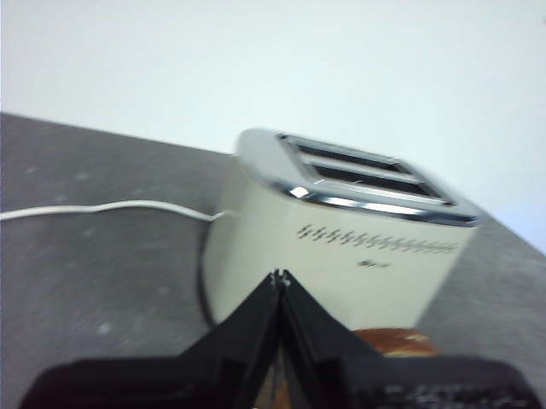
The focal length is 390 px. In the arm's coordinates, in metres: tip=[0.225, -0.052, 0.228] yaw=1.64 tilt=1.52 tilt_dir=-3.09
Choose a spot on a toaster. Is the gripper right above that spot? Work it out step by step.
Toaster: pixel (341, 247)
Going straight down, the gripper lands: below the image
Offset right in the image: about 0.075 m
Offset up in the image: about 0.175 m
Image right, in the arm's axes = (cos(yaw), sin(yaw)) = (cos(1.64), sin(1.64)) = (-0.069, 0.998)
Image up, in the arm's axes = (-sin(yaw), cos(yaw)) = (-0.998, -0.069)
Move = offset right * image right + offset up * image up = 0.075 * (-0.069, 0.998) + 0.175 * (-0.998, -0.069) = (-0.180, 0.063) m
Target = tip + move = (0.225, -0.052) + (-0.180, 0.063) = (0.045, 0.011) m
Length of the move = sqrt((-0.180)^2 + 0.063^2) = 0.191 m
Lined up (within 0.02 m)? 0.191 >= 0.02, so no
